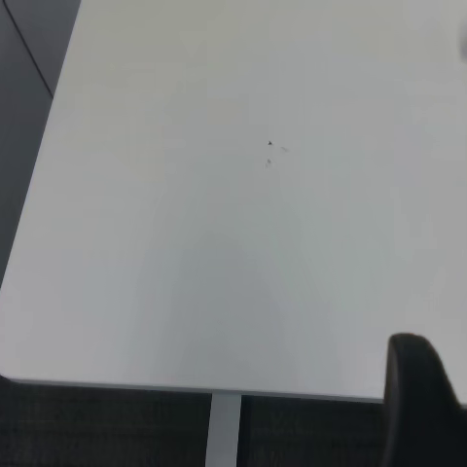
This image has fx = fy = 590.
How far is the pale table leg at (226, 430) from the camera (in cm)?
125.9
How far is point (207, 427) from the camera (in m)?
1.296
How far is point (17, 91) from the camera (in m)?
1.199
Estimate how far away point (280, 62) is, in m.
0.620
